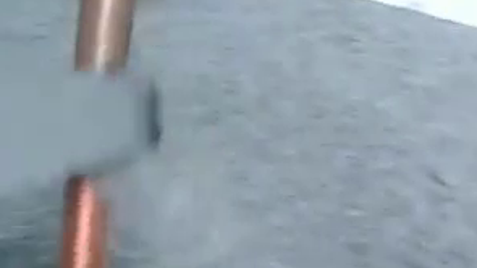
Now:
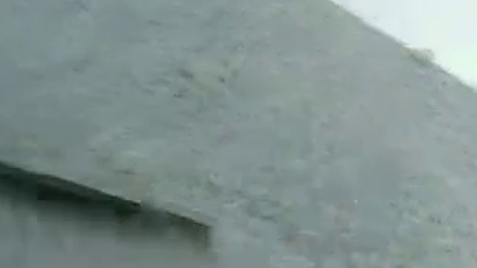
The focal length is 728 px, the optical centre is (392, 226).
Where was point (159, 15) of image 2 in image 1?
[39, 25]
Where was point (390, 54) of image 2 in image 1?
out of view
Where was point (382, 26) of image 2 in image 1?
out of view
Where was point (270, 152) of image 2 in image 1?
[185, 128]
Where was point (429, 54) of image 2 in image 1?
out of view
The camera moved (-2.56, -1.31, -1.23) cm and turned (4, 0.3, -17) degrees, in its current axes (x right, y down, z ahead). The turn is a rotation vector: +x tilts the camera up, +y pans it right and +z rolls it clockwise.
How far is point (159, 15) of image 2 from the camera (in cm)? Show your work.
Same point in image 1: (39, 25)
Lens distortion: small
With the camera's turn undone = (39, 25) rotated by (-4, -0.3, 17) degrees = (107, -15)
Parallax in x = 107 - 159 = -52 px
Pixels from centre = 107 - 392 = -285 px
Depth = (focal length × move right - pixels from centre × move ahead) / parallax = (728 × (-2.56) - (-285) × (-1.23)) / (-52) = (-1863.68 - 350.55) / (-52) = -2214.23 / (-52) = 42.6 cm
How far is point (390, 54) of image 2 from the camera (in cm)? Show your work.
Same point in image 1: out of view, so can't triangulate
Estimated depth ≈ 49.5 cm
